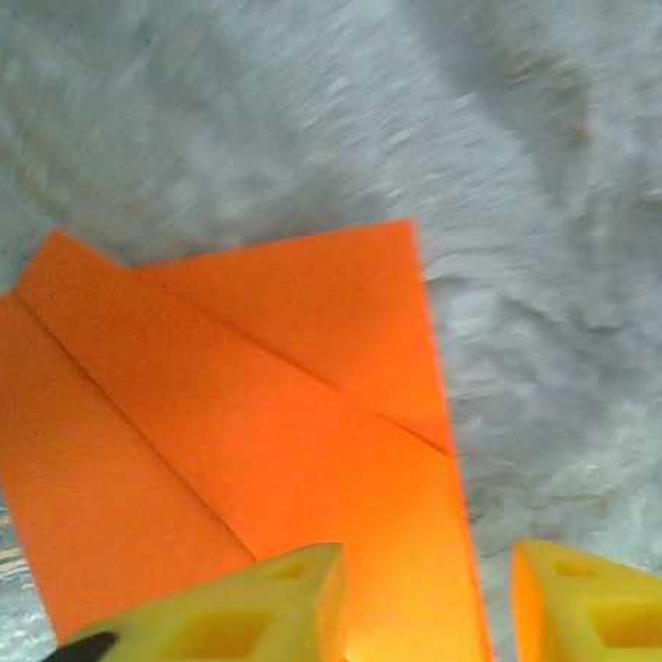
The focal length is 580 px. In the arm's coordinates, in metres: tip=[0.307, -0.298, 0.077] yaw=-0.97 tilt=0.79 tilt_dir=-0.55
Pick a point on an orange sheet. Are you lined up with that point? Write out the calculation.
Orange sheet: at (294, 460)
Spot straight below the gripper: (257, 477)
Gap right in the image: about 0.010 m
Gap up in the image: about 0.002 m
Image right, in the arm's axes = (cos(yaw), sin(yaw)) = (cos(-0.97), sin(-0.97)) = (0.565, -0.825)
Image up, in the arm's axes = (-sin(yaw), cos(yaw)) = (0.825, 0.565)
Move = gap right * image right + gap up * image up = 0.010 * (0.565, -0.825) + 0.002 * (0.825, 0.565) = (0.007, -0.007) m
Goal = tip + move = (0.307, -0.298) + (0.007, -0.007) = (0.314, -0.305) m
Length of the move = sqrt(0.007^2 + (-0.007)^2) = 0.010 m
Lined up (within 0.02 m)? 0.010 < 0.02, so yes
